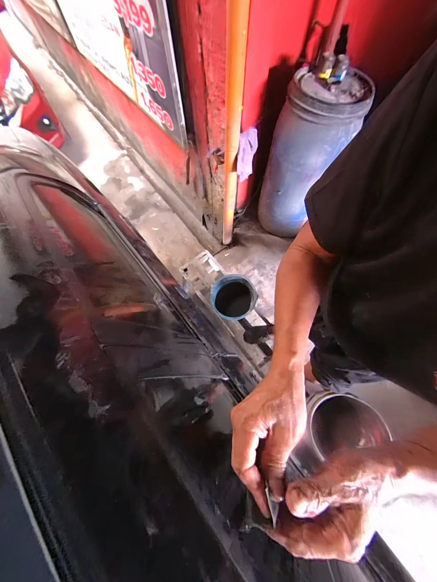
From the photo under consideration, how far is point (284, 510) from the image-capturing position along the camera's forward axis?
20.3 cm

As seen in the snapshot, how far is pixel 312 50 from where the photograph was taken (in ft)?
4.151

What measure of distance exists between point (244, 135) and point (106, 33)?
169.2 cm

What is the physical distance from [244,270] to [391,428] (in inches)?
50.11

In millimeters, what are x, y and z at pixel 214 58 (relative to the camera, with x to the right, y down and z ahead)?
(-22, -1214, 1067)

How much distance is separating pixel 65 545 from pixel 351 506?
0.887ft

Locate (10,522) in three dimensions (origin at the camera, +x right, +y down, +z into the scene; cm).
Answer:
(-19.1, 21.2, 18.8)

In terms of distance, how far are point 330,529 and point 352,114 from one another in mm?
1451

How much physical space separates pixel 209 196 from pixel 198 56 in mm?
900

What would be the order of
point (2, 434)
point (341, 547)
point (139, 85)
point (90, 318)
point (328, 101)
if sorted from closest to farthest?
point (341, 547) → point (2, 434) → point (90, 318) → point (328, 101) → point (139, 85)

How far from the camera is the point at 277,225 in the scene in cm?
167.2

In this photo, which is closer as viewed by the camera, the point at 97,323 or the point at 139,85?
the point at 97,323

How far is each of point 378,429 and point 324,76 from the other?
71.02 inches

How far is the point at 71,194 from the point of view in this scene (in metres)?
0.786

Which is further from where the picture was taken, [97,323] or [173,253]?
[173,253]

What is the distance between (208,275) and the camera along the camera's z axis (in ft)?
4.717

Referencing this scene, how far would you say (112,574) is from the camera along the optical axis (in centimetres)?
19.5

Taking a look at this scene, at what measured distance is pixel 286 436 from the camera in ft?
0.703

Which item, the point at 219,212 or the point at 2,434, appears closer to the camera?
the point at 2,434

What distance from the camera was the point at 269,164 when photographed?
4.468 feet

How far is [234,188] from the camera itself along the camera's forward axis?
4.616 ft

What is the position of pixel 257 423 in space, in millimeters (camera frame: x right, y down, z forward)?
(42, 142, 219)

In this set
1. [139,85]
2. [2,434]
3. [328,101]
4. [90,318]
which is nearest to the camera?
[2,434]
